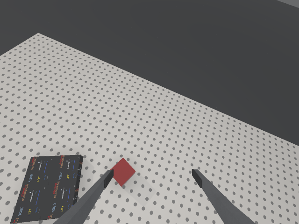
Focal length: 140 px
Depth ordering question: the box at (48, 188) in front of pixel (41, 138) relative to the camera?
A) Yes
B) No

A) Yes

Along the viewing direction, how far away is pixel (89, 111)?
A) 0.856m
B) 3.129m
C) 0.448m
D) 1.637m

C) 0.448m

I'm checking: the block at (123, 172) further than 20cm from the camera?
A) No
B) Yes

B) Yes

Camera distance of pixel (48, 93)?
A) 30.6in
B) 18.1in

B) 18.1in

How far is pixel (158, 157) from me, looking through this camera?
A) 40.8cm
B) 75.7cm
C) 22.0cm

A) 40.8cm

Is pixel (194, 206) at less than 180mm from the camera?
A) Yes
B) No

B) No

